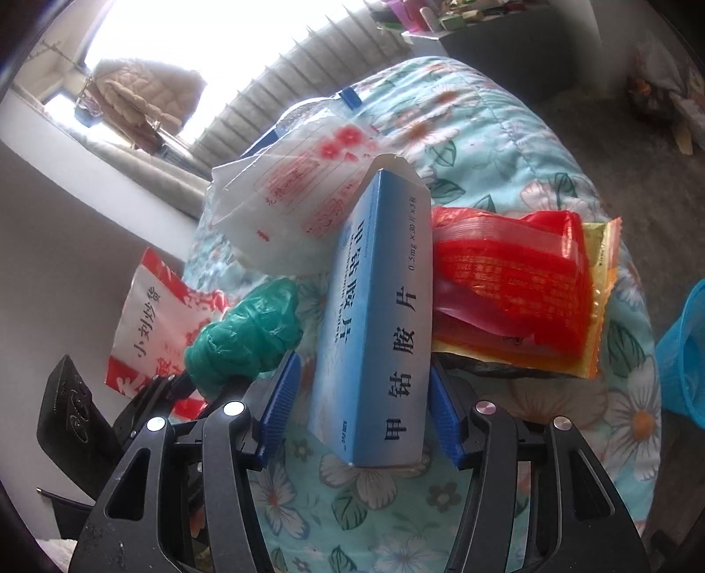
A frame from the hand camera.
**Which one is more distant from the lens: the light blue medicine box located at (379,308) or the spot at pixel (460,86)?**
The spot at pixel (460,86).

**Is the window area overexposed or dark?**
Overexposed

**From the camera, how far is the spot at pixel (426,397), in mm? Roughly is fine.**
101 mm.

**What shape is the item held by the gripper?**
It is a long rectangular box.

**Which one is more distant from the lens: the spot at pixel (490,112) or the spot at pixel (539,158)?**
The spot at pixel (490,112).

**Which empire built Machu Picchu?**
The Inca Empire

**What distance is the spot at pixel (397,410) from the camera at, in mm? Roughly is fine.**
95 mm.

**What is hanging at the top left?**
A puffy beige jacket

